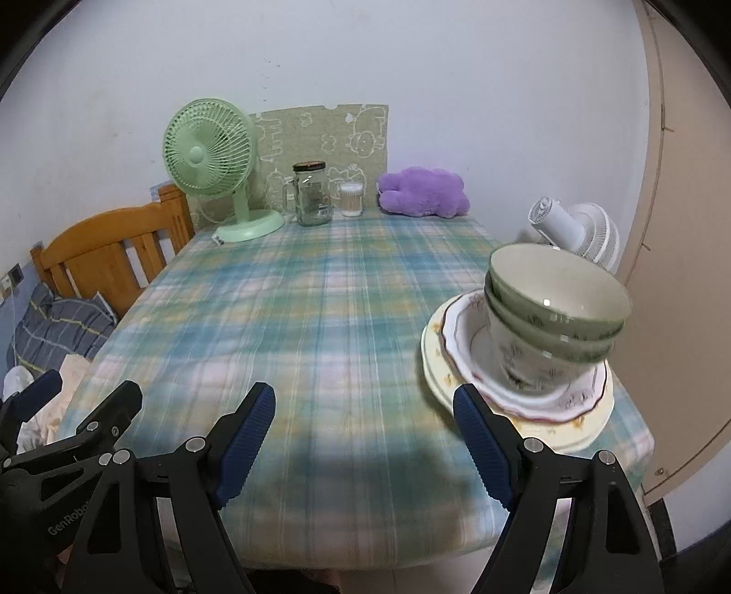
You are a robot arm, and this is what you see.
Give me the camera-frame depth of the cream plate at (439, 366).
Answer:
224 mm
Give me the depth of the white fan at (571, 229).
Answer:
572 mm
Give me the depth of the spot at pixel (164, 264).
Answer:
724 mm
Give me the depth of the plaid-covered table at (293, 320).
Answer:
337 mm
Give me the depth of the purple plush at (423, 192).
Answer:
613 mm
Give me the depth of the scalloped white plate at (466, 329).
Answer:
265 mm
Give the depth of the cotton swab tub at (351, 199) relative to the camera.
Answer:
623 mm
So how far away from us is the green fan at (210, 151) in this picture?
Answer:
395 mm
